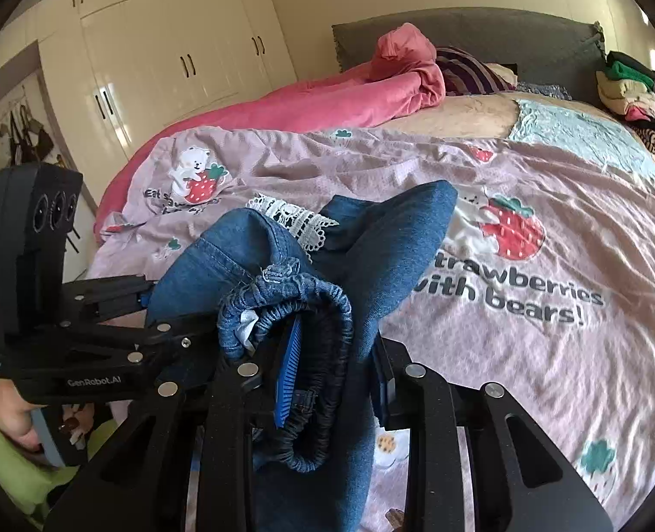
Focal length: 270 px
From the lens, pixel (509, 248) is about 225 millimeters away.
In this image, the depth of pixel (235, 166) is roughly 535 millimeters.
Depth-wise, of the pink quilt at (544, 326) and the elastic waistband at (310, 326), the nearer is the elastic waistband.
The distance between the lens and pixel (365, 438) is 86 millimeters.
The distance from the pink quilt at (544, 326) to pixel (235, 166) is 598 millimeters.
Of the two, pixel (213, 152) and pixel (357, 426), the one nearest the camera is pixel (357, 426).
